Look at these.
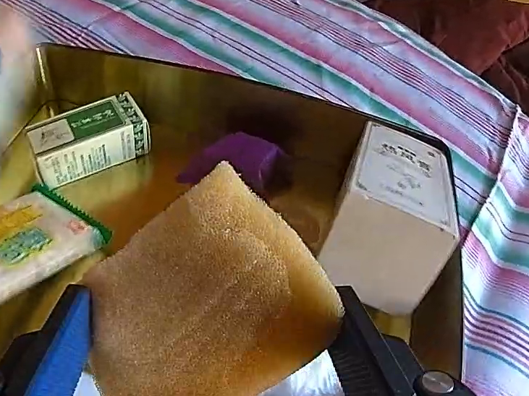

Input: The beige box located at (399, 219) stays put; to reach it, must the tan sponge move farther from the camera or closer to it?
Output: farther
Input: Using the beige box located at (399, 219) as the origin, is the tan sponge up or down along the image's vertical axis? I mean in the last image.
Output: down
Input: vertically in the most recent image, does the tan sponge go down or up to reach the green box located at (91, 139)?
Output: up
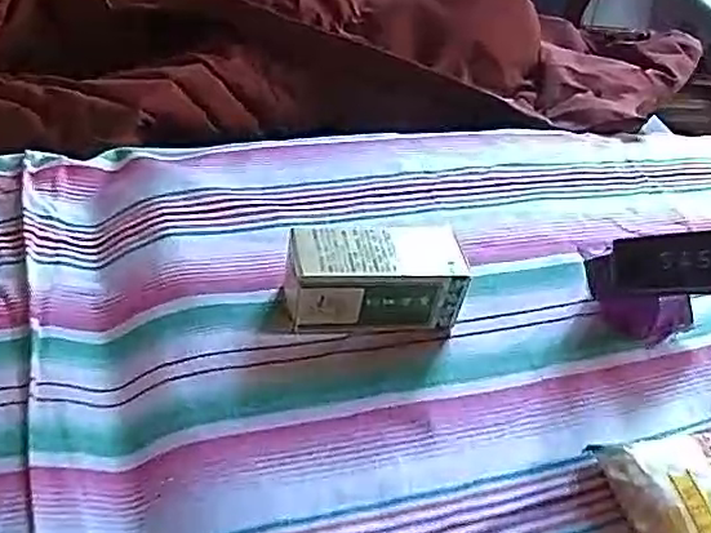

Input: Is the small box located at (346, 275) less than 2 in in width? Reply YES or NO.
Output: YES
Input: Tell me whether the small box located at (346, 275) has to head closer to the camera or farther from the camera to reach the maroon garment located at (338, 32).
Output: farther
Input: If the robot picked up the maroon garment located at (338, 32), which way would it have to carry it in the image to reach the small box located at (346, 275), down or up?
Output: down
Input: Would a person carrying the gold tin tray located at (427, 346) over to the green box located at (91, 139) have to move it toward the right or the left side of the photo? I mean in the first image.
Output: left
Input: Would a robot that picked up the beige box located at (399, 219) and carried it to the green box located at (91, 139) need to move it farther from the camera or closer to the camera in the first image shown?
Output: farther
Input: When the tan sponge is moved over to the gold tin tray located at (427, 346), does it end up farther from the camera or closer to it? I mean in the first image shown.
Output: farther
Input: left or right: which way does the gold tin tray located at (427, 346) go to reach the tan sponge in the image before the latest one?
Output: left
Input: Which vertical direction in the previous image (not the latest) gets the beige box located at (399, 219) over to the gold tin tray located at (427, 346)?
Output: down
